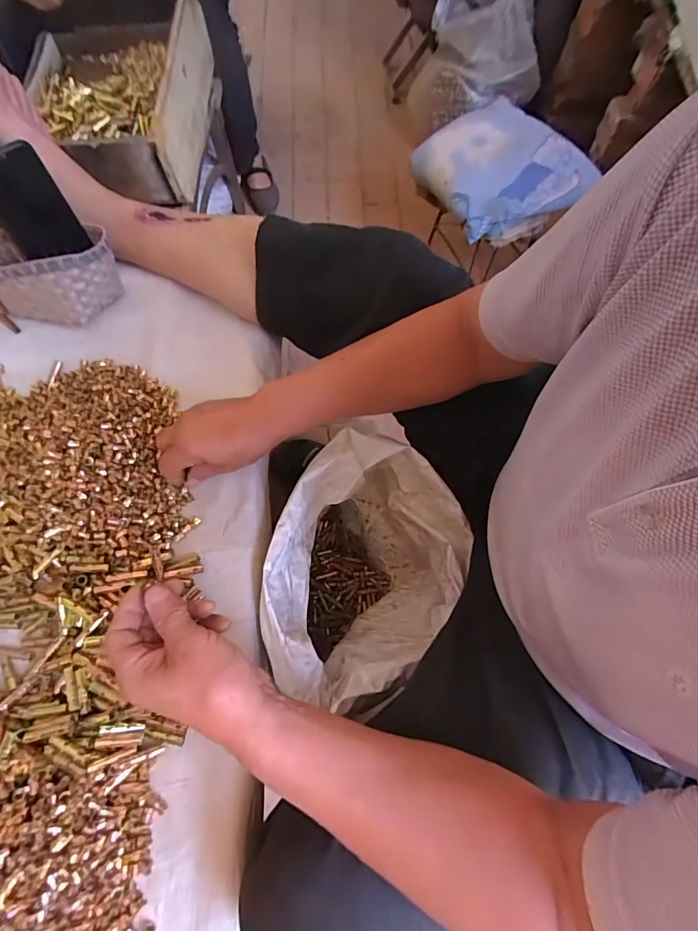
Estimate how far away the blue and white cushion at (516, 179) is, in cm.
116.0
